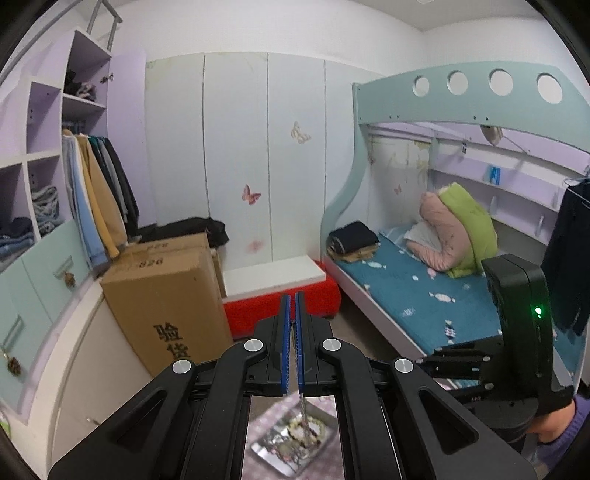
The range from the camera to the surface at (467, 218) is 1.19 m.
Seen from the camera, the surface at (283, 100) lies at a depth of 1.22 m.
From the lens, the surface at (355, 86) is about 1.28 m away.
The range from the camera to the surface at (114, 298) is 0.65 m.
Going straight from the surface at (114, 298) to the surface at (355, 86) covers 1.84 m.
